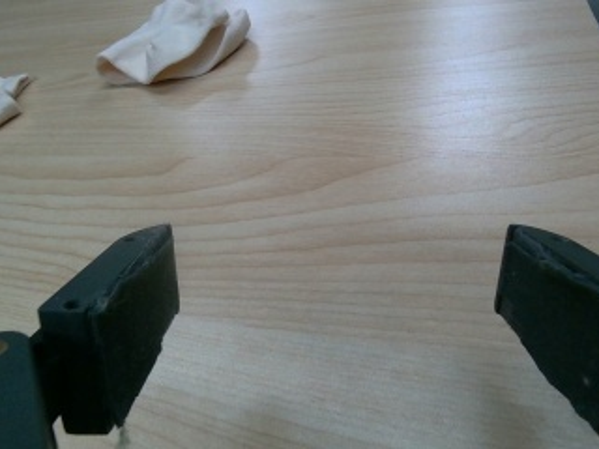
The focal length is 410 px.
The z-distance from the camera to the spot at pixel (375, 259) is 14.2 centimetres.
The distance from the camera to the spot at pixel (502, 27) exceeds that to the spot at pixel (569, 337) by 16.1 centimetres.
The distance separating the spot at pixel (571, 191) and the spot at pixel (502, 27) is roughly 13.6 centimetres.
